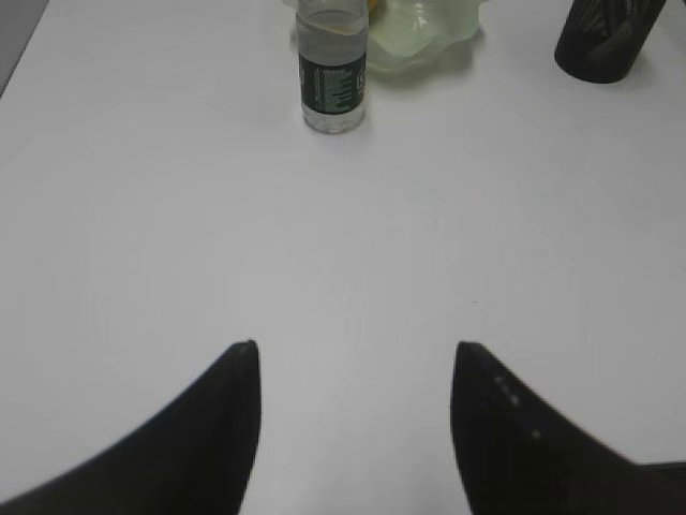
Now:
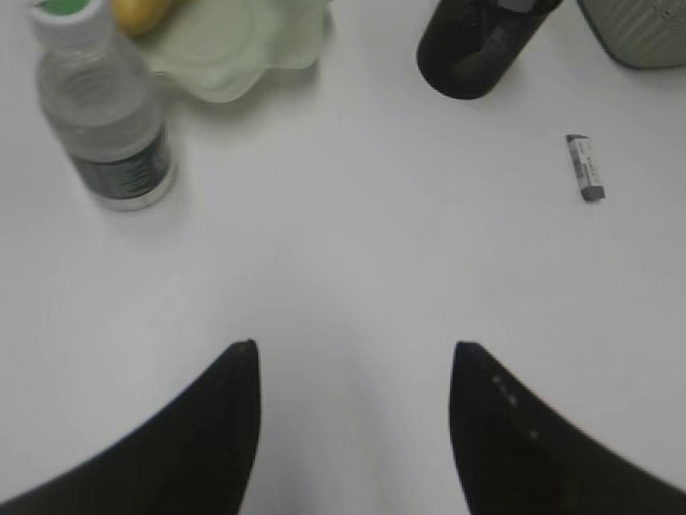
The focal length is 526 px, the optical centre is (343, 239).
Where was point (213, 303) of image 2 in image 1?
[386, 193]
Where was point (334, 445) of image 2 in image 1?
[483, 299]
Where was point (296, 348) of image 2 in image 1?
[450, 229]
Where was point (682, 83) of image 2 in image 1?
out of view
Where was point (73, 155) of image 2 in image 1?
[309, 63]
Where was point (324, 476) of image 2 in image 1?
[473, 319]
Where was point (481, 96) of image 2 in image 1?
[616, 81]
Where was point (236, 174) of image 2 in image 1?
[407, 119]
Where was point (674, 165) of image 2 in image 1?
out of view
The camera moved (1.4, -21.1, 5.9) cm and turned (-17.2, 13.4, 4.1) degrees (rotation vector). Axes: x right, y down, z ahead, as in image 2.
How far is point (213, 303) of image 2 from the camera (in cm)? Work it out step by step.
Same point in image 1: (386, 193)
Lens distortion: small
Corrected for the turn = (386, 193) rotated by (17.2, -13.4, -4.1) degrees = (250, 24)
Parallax in y = 24 - 303 = -279 px
Pixels from centre = 24 - 239 = -215 px
Depth = (focal length × move down - pixels from centre × move ahead) / parallax = (526 × (-21.1) - (-215) × 5.9) / (-279) = (-11098.6 - (-1268.5)) / (-279) = -9830.1 / (-279) = 35.2 cm
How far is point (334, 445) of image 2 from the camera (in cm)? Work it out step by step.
Same point in image 1: (483, 299)
Lens distortion: small
Corrected for the turn = (483, 299) rotated by (17.2, -13.4, -4.1) degrees = (355, 134)
Parallax in y = 134 - 445 = -311 px
Pixels from centre = 134 - 239 = -105 px
Depth = (focal length × move down - pixels from centre × move ahead) / parallax = (526 × (-21.1) - (-105) × 5.9) / (-311) = (-11098.6 - (-619.5)) / (-311) = -10479.1 / (-311) = 33.7 cm
